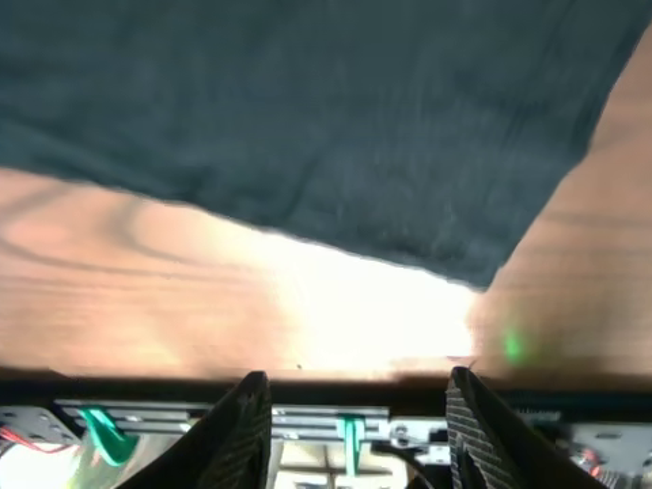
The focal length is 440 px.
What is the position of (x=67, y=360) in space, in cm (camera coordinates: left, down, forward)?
(22.3, 10.1, 39.5)

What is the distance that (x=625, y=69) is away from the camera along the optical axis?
172 millimetres

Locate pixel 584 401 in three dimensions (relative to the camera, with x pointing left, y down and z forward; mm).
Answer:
(-186, 113, 303)

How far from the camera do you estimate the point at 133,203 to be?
0.264m

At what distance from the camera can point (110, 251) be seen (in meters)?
0.295

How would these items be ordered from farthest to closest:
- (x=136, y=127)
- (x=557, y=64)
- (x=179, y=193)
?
(x=179, y=193), (x=136, y=127), (x=557, y=64)

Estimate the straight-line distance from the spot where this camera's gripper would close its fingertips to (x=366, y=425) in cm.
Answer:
28.0

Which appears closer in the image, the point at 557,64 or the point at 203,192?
the point at 557,64

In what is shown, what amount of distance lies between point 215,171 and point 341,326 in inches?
5.43

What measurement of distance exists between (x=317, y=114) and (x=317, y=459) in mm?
329

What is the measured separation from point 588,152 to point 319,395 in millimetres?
266

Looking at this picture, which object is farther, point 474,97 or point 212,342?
point 212,342

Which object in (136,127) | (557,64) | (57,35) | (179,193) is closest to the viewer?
(557,64)

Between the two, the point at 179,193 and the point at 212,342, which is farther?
the point at 212,342

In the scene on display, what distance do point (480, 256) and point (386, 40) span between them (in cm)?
12.6

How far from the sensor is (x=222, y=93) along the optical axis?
0.209 m

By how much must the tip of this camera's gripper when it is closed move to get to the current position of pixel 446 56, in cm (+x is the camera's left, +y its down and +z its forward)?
(-4.4, -11.3, 8.6)

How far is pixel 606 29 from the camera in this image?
16.4 cm

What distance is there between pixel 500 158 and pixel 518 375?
184 mm

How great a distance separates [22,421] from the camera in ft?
1.378

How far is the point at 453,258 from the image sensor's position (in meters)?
0.246

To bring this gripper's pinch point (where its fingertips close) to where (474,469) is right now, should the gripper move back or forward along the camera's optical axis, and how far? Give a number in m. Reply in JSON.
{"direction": "back", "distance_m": 0.023}

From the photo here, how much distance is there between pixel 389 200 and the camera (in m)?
0.231

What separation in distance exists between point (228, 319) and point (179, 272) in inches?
2.03

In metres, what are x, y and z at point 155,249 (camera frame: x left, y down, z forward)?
(0.108, 0.003, 0.287)

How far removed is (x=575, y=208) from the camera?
21.8 cm

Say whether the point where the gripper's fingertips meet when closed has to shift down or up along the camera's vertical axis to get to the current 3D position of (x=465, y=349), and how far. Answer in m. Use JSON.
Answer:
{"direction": "down", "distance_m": 0.040}
